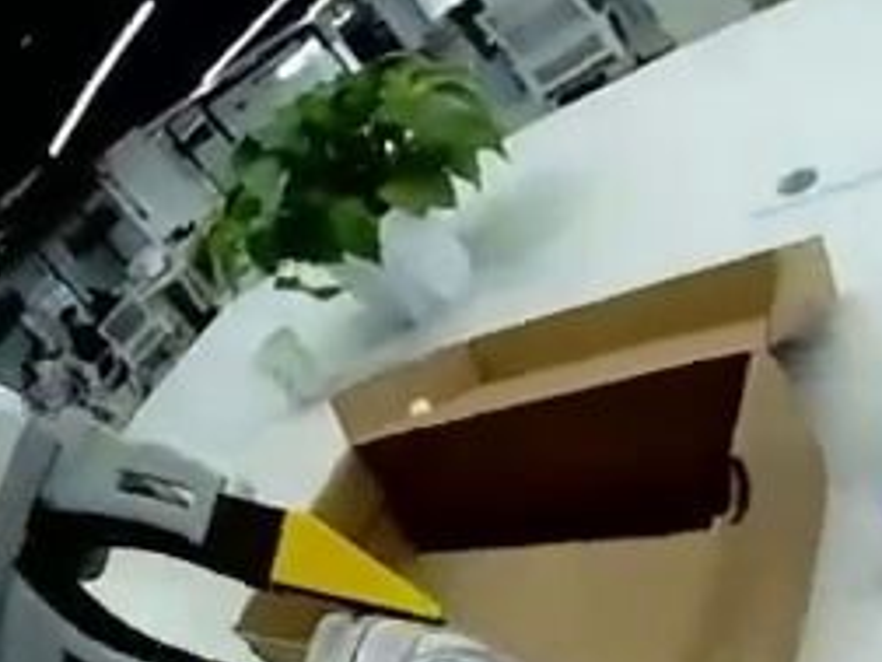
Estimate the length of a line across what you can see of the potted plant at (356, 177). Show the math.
Real size ≈ 24.1 cm
Edges: (235, 157), (456, 194)
Size in pixels = sqrt((456 - 235)^2 + (194 - 157)^2) = 224 px
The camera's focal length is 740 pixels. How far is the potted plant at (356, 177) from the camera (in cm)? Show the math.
Distance = focal length * real size / size in pixels = 740 * 24.1 / 224 = 79.6 cm
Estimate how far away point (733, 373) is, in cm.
30.5
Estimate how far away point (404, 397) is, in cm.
54.0
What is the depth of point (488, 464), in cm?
43.1
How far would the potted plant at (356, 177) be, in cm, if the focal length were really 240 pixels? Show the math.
Distance = focal length * real size / size in pixels = 240 * 24.1 / 224 = 25.8 cm
